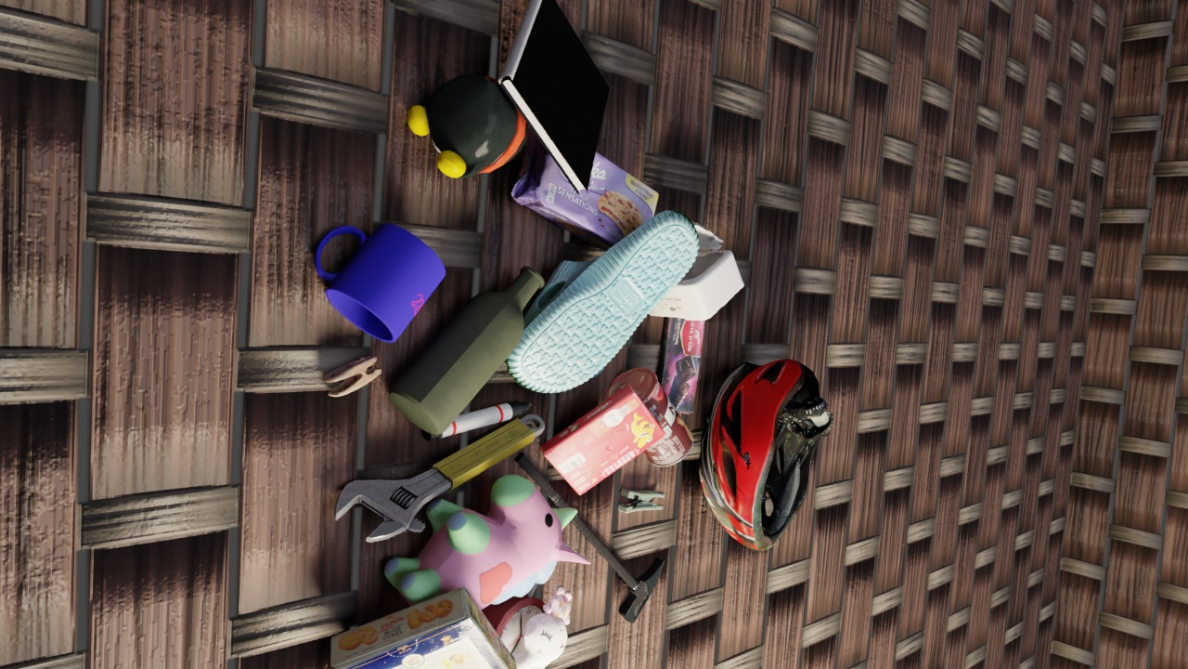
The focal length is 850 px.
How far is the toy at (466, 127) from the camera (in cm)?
86.9
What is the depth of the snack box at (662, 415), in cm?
110.6
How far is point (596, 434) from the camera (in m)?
1.028
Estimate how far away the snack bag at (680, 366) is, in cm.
117.6
